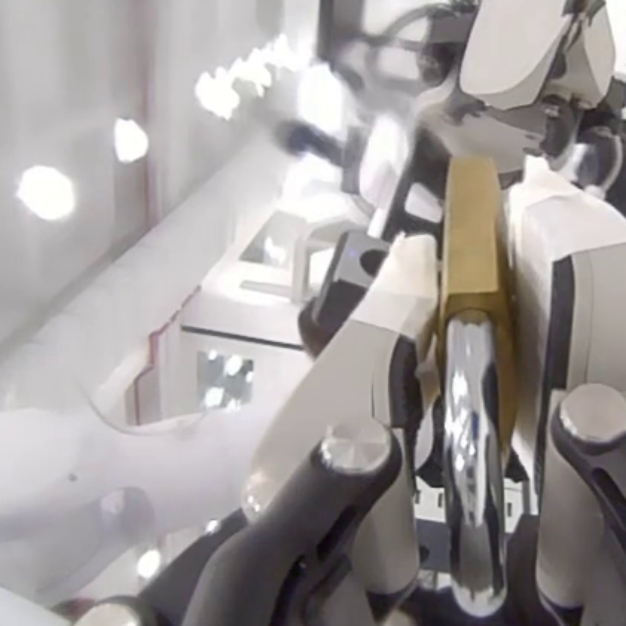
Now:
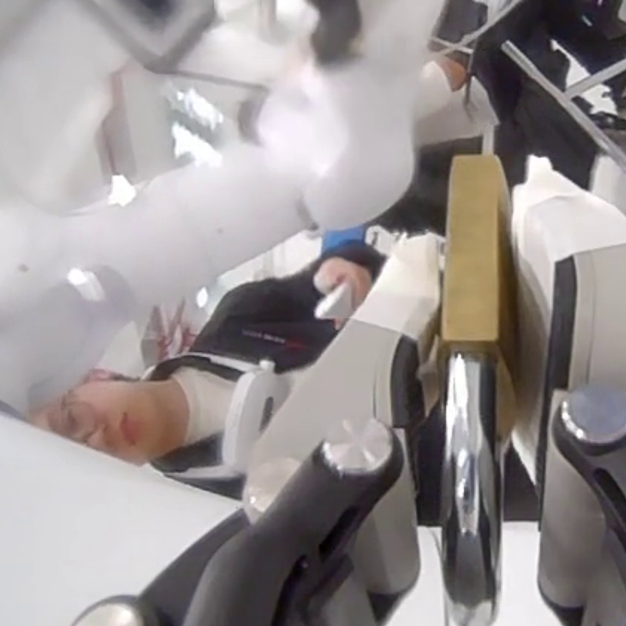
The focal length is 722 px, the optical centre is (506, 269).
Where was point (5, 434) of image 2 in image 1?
[12, 609]
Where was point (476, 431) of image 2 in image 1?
moved
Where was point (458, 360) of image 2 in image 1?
moved
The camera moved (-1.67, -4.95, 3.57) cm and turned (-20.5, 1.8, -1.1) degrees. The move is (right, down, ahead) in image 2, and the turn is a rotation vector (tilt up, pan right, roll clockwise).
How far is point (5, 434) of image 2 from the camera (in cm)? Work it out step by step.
Same point in image 1: (12, 609)
Lens distortion: too large to triangulate
Depth by eye ≈ 36.2 cm
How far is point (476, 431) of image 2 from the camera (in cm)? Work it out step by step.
Same point in image 1: it moved, so can't triangulate
Depth by eye ≈ 9.1 cm
